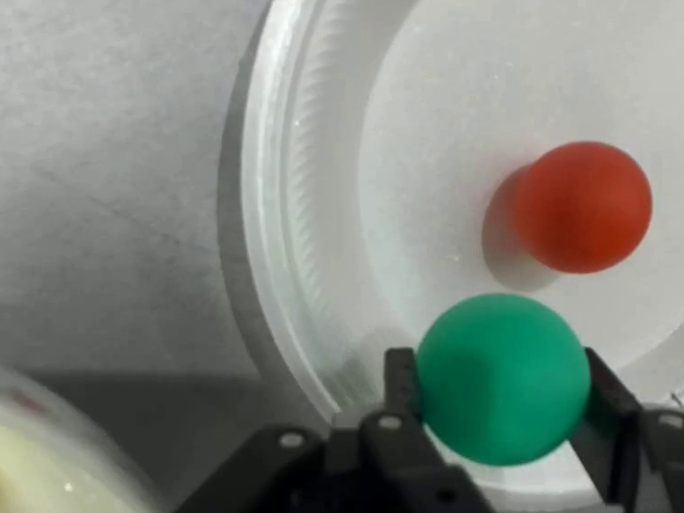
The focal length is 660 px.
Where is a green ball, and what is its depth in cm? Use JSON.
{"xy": [503, 370], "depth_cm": 13.7}
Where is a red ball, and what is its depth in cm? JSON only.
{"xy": [580, 207], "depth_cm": 18.5}
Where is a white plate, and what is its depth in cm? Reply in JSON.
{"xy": [430, 78], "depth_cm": 19.8}
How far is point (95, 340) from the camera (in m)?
0.196
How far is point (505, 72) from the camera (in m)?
0.205
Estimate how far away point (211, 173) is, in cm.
19.1
